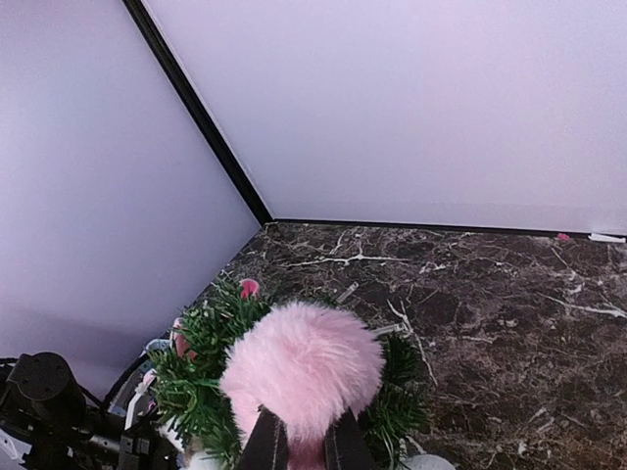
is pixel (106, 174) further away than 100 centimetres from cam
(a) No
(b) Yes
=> a
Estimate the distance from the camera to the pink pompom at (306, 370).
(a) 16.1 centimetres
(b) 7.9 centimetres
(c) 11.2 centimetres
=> b
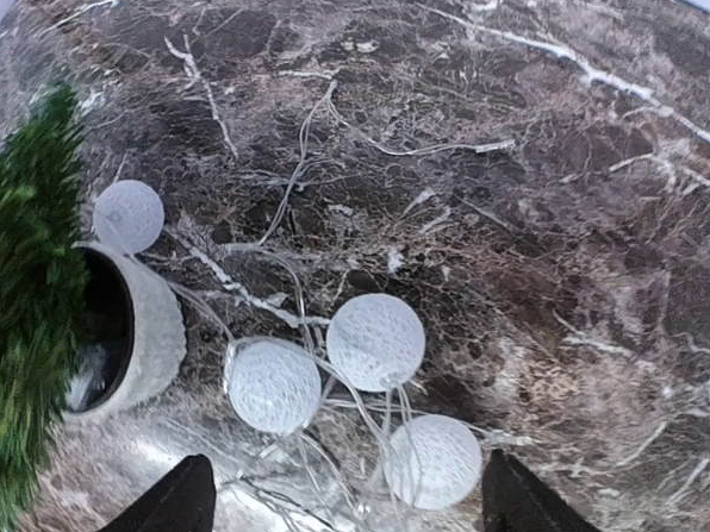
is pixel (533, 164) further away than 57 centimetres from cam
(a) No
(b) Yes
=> a
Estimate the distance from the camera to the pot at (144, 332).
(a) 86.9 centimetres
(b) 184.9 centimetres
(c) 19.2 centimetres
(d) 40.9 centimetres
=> c
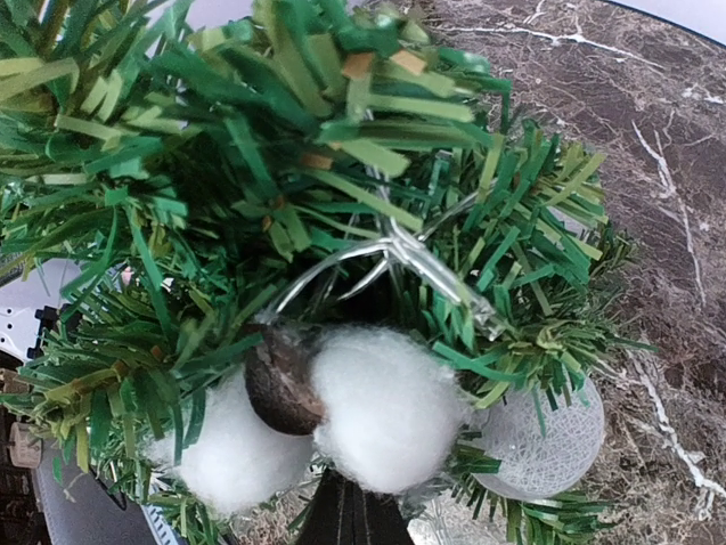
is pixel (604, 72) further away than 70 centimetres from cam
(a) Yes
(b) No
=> b
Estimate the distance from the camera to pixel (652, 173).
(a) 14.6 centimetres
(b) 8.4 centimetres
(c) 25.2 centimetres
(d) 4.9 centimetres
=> c
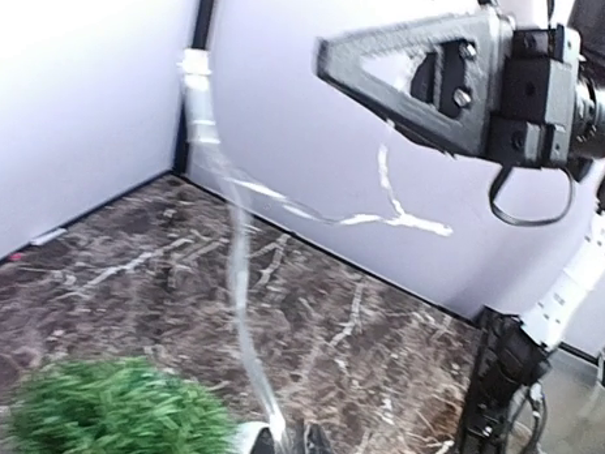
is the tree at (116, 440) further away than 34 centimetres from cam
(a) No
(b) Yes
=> a
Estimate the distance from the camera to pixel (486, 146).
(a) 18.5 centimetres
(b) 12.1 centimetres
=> a
